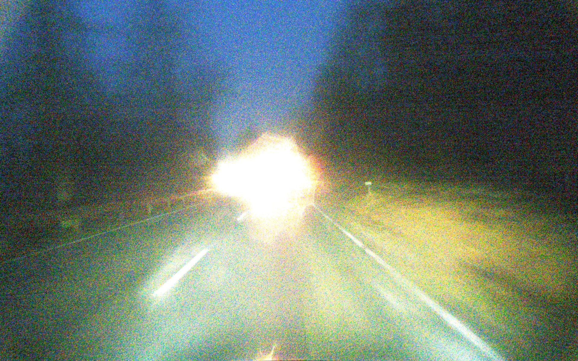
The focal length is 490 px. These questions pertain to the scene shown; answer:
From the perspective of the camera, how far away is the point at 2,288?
702cm

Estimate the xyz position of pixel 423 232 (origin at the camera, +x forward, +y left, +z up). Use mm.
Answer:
(11984, -3205, -1280)

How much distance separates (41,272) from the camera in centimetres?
851

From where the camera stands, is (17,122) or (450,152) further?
(450,152)

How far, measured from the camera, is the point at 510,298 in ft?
19.6

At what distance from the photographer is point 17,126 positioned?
19499 mm

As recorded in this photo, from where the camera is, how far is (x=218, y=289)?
7004 millimetres

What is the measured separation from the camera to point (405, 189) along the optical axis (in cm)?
2555

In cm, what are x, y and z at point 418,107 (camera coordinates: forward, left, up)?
(2250, -579, 309)

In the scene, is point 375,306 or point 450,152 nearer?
point 375,306

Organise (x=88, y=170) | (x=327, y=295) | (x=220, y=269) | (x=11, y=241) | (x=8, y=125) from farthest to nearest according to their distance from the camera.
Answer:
(x=88, y=170) > (x=8, y=125) > (x=11, y=241) > (x=220, y=269) > (x=327, y=295)

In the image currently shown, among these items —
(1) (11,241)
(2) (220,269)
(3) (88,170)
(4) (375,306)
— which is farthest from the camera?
(3) (88,170)

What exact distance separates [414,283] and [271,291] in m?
2.24

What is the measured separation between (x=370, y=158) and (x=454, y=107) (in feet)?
55.2

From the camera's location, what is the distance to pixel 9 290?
22.8ft

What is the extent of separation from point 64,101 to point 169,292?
1634 centimetres

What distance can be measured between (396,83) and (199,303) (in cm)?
1975

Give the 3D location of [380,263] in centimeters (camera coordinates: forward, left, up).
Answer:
(926, -165, -156)

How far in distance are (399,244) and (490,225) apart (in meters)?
1.93

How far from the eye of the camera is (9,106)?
65.7ft

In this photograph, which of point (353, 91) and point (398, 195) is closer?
point (398, 195)

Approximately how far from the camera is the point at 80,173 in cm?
2050

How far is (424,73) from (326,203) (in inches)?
369
